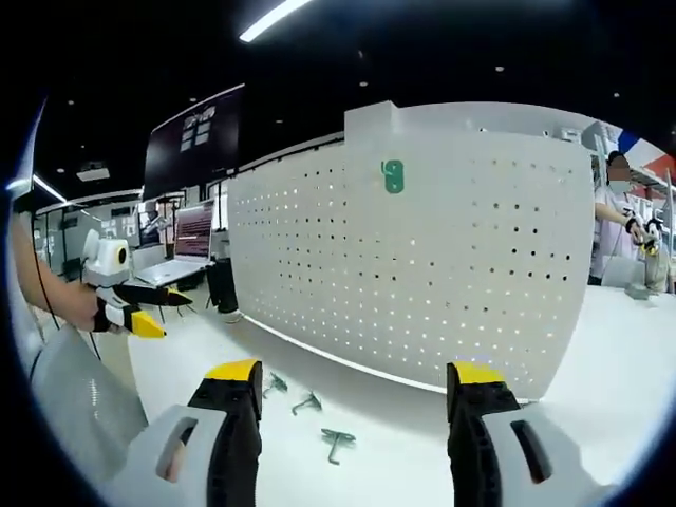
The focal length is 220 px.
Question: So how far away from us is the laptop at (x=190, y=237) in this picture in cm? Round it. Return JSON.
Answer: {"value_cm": 76}

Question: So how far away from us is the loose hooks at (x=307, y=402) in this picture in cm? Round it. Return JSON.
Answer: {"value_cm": 28}

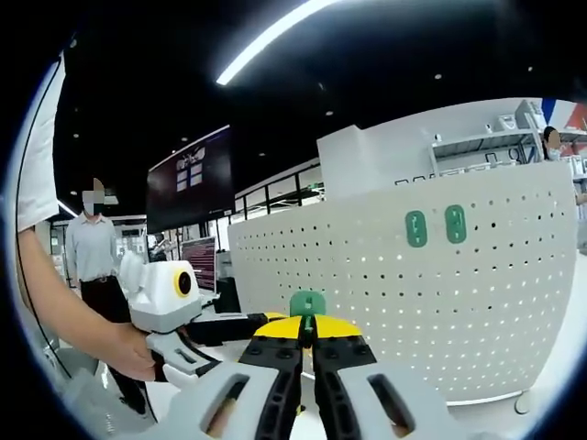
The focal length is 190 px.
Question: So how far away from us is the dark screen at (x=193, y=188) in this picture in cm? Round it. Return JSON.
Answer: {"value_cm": 68}

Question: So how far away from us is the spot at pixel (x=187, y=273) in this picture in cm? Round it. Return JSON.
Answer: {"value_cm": 16}

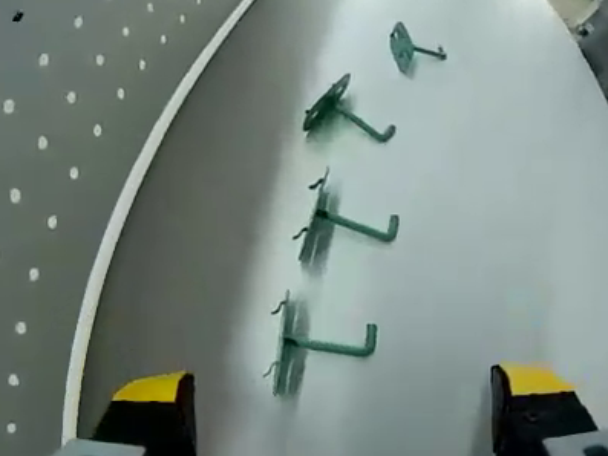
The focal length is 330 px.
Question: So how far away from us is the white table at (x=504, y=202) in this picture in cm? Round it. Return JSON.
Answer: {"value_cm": 15}

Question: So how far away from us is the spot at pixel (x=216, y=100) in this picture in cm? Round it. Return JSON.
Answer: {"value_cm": 20}

